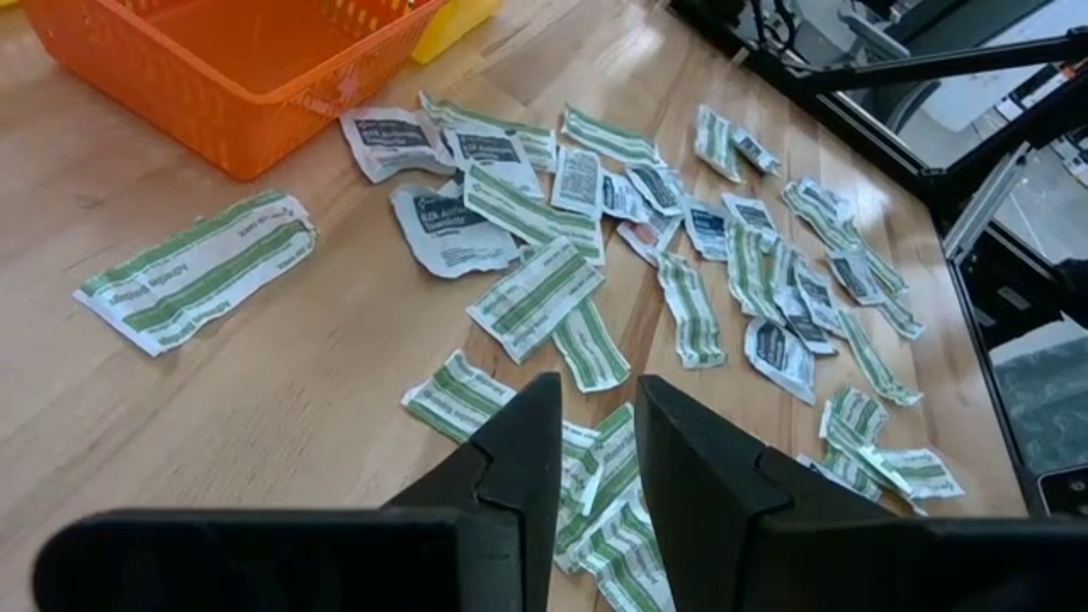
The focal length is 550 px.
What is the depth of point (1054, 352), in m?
2.25
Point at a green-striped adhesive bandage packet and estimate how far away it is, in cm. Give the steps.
Pixel: (182, 283)
Opposite edges: (111, 324), (308, 221)
Apparent span = √((308 − 111)² + (324 − 221)²) = 222 px
Real span ≈ 8.1 cm
Distance from the camera = focal length × real span / apparent span = 550 × 8.1 / 222 = 20.1 cm
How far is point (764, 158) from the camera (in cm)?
51.0
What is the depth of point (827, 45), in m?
2.24
